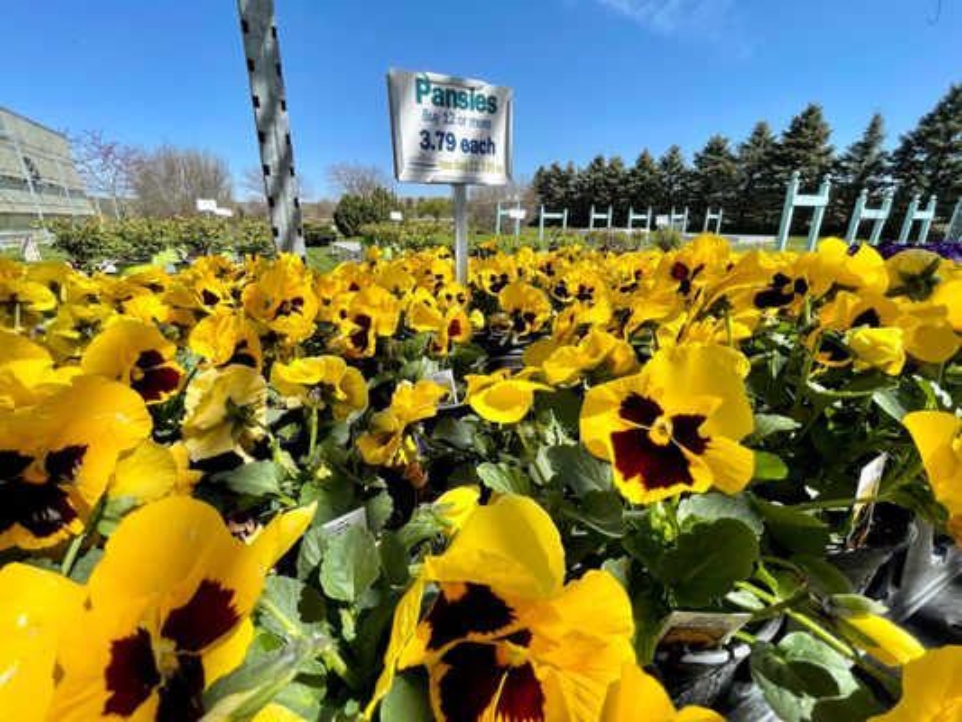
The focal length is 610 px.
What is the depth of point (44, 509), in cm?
23.4
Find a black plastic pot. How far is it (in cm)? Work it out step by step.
Position in the image: (706, 670)
Edges: (666, 688), (780, 627)
Size in the image = √((780 - 666)² + (688 - 627)²) = 129 px
Actual size ≈ 6.7 cm
Distance from the camera = focal length · actual size / size in the image = 610 · 6.7 / 129 = 31.7 cm
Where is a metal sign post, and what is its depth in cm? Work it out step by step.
Position in the image: (450, 138)
Edges: (430, 73), (466, 284)
Size in the image = √((466 - 430)² + (284 - 73)²) = 214 px
Actual size ≈ 39.6 cm
Distance from the camera = focal length · actual size / size in the image = 610 · 39.6 / 214 = 112.9 cm
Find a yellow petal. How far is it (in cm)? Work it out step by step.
Position in the image: (506, 551)
Edges: (425, 562), (562, 547)
Size in the image = √((562 - 425)² + (562 - 547)²) = 138 px
Actual size ≈ 4.2 cm
Distance from the camera = focal length · actual size / size in the image = 610 · 4.2 / 138 = 18.6 cm
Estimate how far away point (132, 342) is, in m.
0.360
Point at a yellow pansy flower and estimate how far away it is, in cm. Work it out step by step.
Position in the image: (674, 425)
Edges: (591, 452), (748, 399)
Size in the image = √((748 - 591)² + (452 - 399)²) = 166 px
Actual size ≈ 7.4 cm
Distance from the camera = focal length · actual size / size in the image = 610 · 7.4 / 166 = 27.2 cm
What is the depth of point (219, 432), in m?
0.384
